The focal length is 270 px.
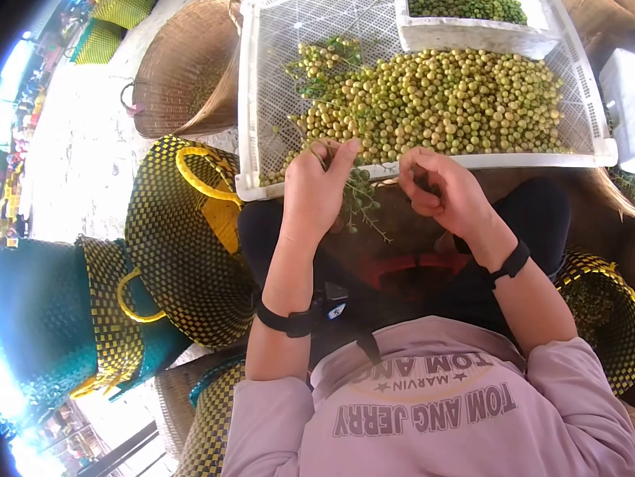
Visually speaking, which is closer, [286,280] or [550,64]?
[286,280]

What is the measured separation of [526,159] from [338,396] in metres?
0.494

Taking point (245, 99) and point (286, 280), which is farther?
point (245, 99)

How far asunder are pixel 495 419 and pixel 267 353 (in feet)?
0.858

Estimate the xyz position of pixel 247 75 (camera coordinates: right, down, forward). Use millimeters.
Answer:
(-190, -393, 559)

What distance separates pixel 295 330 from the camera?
0.308 meters

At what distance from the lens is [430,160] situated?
0.262m

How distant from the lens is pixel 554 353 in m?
0.204

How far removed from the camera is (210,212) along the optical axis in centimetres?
120.6

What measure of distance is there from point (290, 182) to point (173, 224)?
1.020m

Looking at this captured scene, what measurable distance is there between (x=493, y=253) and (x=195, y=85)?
4.490 ft

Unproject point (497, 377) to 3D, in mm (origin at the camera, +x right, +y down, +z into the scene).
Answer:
(159, 128, 182)

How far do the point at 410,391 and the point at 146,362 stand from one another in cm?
100.5

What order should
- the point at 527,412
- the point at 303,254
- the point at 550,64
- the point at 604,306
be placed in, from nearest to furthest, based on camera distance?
the point at 527,412
the point at 303,254
the point at 550,64
the point at 604,306

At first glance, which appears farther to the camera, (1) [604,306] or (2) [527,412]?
(1) [604,306]

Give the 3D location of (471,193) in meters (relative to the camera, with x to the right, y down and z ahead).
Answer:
(0.160, -0.050, 0.249)

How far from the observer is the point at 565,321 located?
220 mm

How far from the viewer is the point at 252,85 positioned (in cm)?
57.0

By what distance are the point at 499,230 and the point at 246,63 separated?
663mm

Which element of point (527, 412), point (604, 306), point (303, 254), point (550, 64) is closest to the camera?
point (527, 412)

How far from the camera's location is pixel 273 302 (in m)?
0.295

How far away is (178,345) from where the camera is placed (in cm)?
94.9

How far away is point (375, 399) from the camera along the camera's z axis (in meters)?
0.209
